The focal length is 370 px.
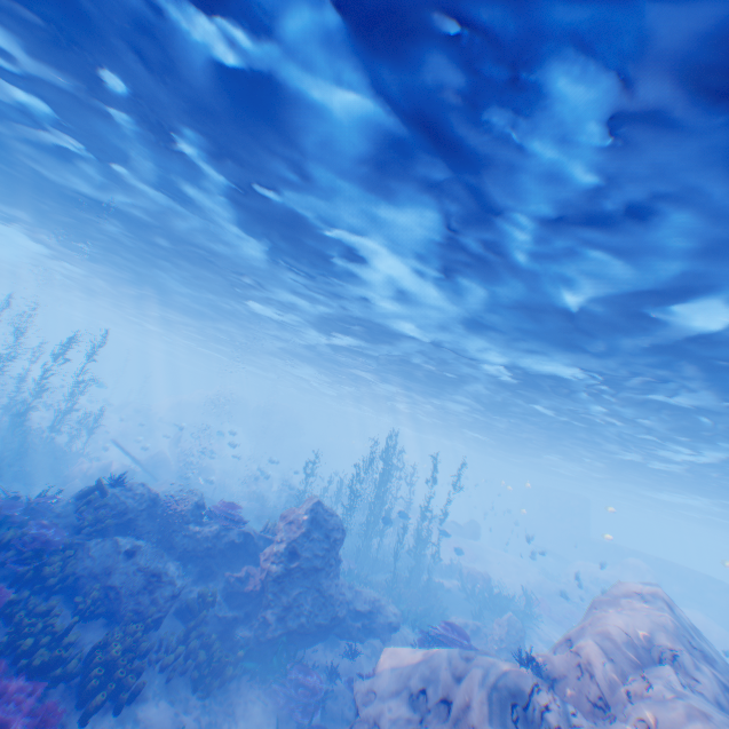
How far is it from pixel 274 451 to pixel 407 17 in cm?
4917

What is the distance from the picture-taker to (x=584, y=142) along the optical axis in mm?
6416

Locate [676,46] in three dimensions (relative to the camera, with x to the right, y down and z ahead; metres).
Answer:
(4.11, -4.19, 4.84)

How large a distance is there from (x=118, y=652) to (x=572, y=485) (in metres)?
62.7

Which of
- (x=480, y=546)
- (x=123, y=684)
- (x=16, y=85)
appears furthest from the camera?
(x=480, y=546)

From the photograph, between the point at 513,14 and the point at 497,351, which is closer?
the point at 513,14

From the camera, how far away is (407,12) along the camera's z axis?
17.9 ft

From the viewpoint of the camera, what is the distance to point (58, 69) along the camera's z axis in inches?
349

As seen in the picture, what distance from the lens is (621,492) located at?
4589 centimetres

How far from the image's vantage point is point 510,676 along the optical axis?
21.7 ft

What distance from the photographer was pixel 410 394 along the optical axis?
31.5 m

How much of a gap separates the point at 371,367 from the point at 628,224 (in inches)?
798

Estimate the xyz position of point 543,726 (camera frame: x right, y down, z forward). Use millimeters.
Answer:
(2928, 5943, 6010)

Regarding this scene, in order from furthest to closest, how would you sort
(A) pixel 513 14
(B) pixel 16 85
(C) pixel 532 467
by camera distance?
(C) pixel 532 467 > (B) pixel 16 85 > (A) pixel 513 14

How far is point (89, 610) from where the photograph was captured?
849 cm

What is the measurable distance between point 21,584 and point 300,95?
39.8 ft

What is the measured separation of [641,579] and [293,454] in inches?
1506

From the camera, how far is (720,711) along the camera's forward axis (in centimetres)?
650

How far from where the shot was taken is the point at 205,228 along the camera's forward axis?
14.3 m

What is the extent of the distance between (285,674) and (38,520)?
7.23m

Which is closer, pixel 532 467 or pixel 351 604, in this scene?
pixel 351 604

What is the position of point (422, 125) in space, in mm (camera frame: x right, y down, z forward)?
(1126, -4635, 7114)

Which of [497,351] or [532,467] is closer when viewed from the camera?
[497,351]
